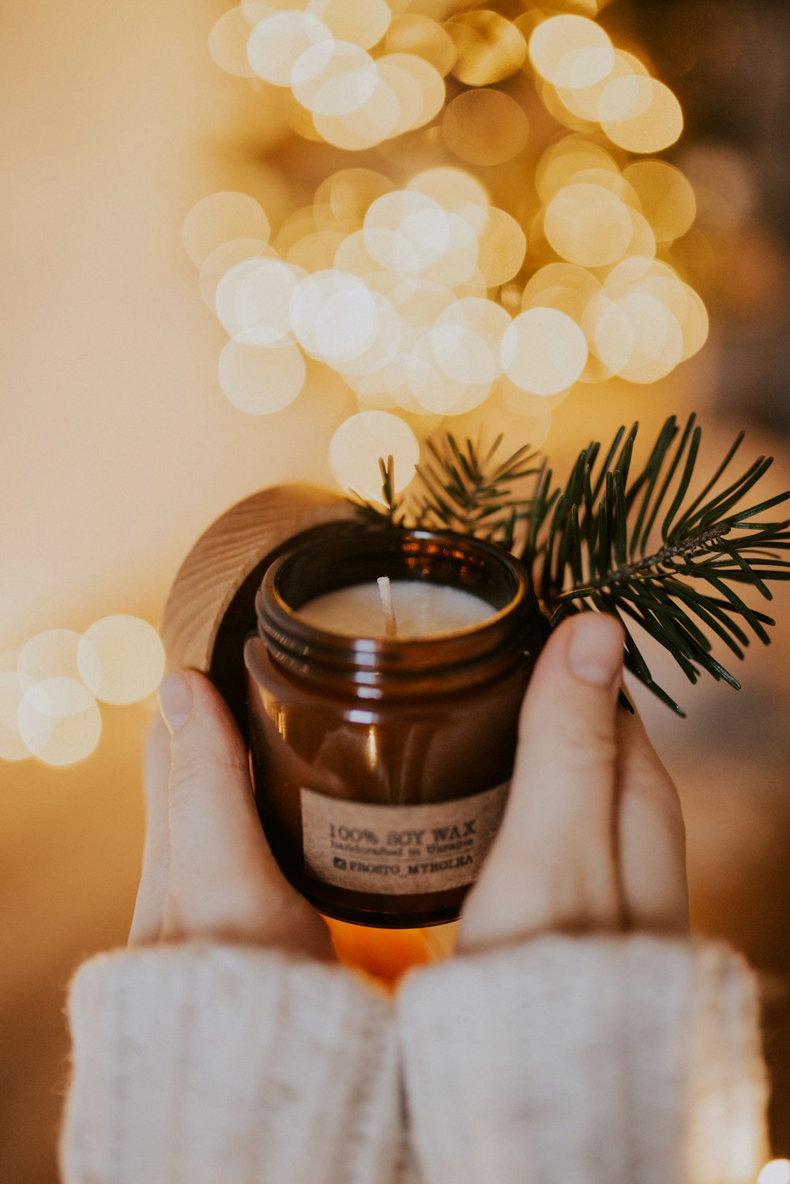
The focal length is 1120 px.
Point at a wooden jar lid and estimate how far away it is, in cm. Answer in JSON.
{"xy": [236, 580], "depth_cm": 28.2}
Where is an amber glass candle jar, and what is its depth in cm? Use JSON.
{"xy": [386, 727], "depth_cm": 24.2}
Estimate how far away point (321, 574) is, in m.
0.287
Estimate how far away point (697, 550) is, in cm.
26.4
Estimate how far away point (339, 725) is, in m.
0.245
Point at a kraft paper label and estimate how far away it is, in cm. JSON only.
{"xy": [399, 841], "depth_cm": 25.0}
